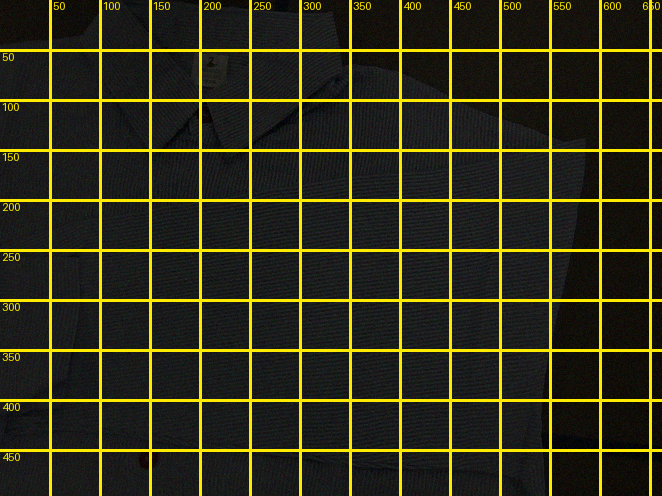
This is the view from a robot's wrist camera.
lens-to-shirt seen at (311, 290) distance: 13in.
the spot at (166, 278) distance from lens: 13in.
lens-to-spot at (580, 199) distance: 13in.
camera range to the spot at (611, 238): 13in.
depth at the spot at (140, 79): 14in.
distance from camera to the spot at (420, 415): 12in.
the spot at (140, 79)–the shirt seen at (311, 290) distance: 8in.
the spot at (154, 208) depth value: 13in.
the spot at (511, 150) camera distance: 13in.
